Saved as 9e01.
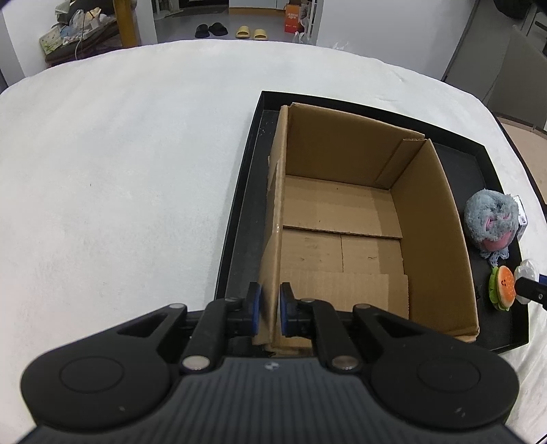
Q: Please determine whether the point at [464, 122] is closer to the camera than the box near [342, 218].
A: no
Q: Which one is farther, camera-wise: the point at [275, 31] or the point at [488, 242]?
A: the point at [275, 31]
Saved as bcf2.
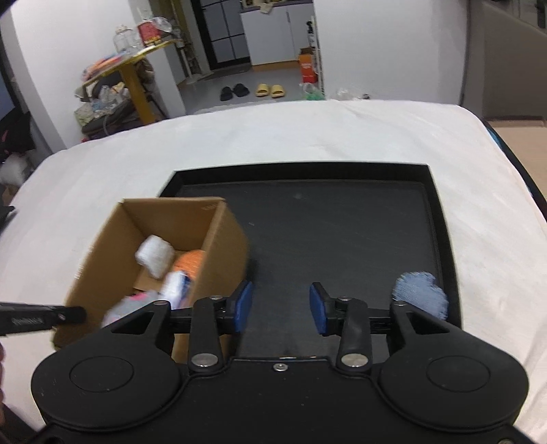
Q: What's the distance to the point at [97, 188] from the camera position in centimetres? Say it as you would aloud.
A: fifty-one centimetres
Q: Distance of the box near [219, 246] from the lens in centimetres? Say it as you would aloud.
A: twenty-one centimetres
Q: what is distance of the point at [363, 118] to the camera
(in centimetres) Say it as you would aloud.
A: fifty centimetres
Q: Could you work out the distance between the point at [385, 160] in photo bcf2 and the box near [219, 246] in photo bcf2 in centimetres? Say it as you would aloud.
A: thirty-two centimetres
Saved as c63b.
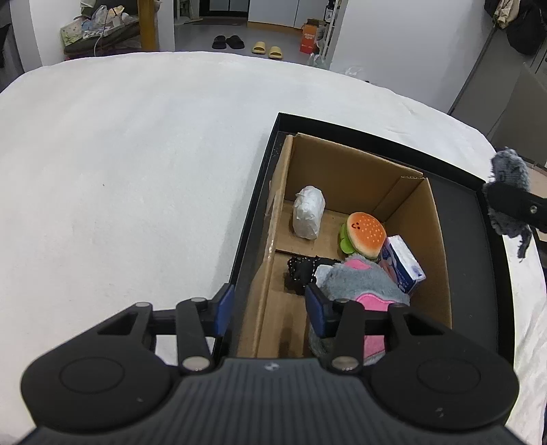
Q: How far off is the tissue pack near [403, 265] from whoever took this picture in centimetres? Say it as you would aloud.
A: nineteen centimetres
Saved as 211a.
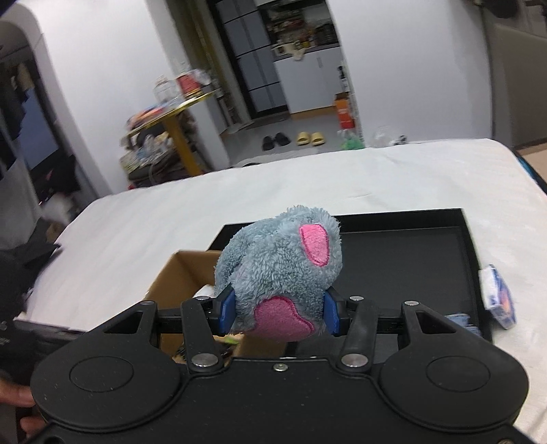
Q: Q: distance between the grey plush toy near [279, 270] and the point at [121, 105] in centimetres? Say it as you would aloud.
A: one hundred ninety-seven centimetres
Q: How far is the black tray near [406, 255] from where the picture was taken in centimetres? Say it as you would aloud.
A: thirty-one centimetres
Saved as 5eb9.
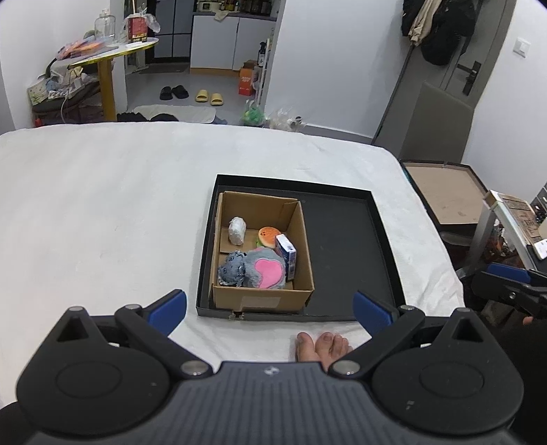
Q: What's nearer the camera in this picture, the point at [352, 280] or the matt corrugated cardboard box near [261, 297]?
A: the matt corrugated cardboard box near [261, 297]
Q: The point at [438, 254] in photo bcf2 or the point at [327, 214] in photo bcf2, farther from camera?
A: the point at [327, 214] in photo bcf2
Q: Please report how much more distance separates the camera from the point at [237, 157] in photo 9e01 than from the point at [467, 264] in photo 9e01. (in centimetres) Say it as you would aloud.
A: sixteen centimetres
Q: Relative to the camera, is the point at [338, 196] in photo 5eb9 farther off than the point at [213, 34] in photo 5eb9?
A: no
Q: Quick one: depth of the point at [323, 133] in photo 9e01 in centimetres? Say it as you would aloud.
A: twenty-two centimetres
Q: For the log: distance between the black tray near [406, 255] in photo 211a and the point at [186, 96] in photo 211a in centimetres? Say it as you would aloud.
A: one hundred seventeen centimetres
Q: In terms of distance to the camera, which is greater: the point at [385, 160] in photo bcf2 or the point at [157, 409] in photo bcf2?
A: the point at [385, 160] in photo bcf2
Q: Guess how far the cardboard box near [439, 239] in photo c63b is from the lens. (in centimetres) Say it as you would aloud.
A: nineteen centimetres
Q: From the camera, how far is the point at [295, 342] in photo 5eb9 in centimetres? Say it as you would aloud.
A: forty-one centimetres
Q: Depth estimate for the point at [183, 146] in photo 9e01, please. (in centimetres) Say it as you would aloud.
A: thirty-one centimetres
